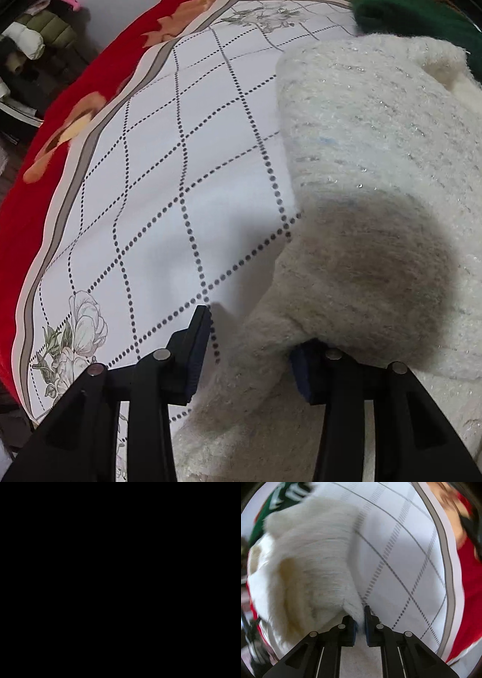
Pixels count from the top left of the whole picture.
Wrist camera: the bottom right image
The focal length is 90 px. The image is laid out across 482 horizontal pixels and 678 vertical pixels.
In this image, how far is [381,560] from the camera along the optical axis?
0.328ft

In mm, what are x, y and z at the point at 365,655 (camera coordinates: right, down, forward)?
(7, 104, 102)

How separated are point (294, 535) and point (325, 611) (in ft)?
0.429

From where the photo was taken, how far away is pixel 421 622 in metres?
0.089

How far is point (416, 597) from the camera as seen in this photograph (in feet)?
0.282

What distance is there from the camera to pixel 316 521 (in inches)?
4.10

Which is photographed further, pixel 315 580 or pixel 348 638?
pixel 315 580

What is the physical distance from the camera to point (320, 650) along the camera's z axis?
2.18 inches

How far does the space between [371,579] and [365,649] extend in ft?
0.315

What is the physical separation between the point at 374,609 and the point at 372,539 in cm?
8.4

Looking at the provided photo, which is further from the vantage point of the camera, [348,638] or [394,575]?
[394,575]

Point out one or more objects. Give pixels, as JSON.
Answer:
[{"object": "sheet", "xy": [406, 566]}]

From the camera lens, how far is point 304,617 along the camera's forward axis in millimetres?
112

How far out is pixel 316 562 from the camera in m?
0.110

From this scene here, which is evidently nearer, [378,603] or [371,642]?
[371,642]

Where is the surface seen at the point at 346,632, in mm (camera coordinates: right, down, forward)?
(-13, 44, 74)

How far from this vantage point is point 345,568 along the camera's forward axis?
0.363 feet

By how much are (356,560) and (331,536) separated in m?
0.050
